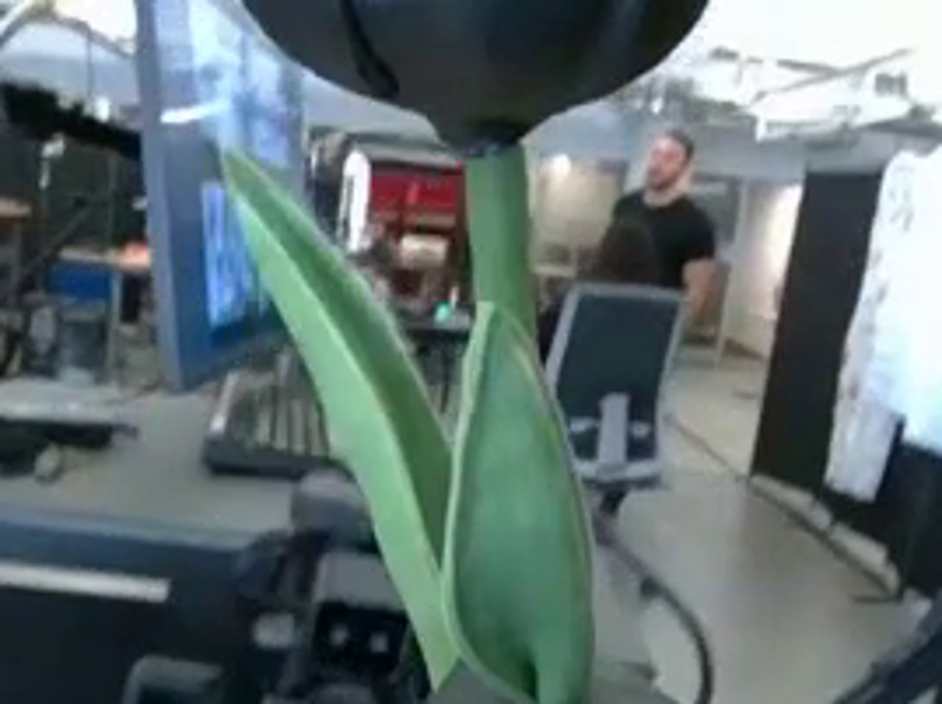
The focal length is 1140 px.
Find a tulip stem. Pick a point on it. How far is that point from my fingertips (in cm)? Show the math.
Where the fingertips would meet: pixel (542, 692), depth ≈ 11.0 cm
Tulip stem: pixel (492, 169), depth ≈ 10.0 cm
Forward = object depth − fingertip depth = 10.0 − 11.0 = -1.0 cm
Right of the fingertips ≈ -0.5 cm
Down from the fingertips ≈ -4.7 cm
Distance = √(forward² + right² + down²) = √((-1.0)² + (-0.5)² + (-4.7)²) = 4.8 cm
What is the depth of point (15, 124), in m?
1.066
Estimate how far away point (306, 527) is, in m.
0.550
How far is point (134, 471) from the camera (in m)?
1.102
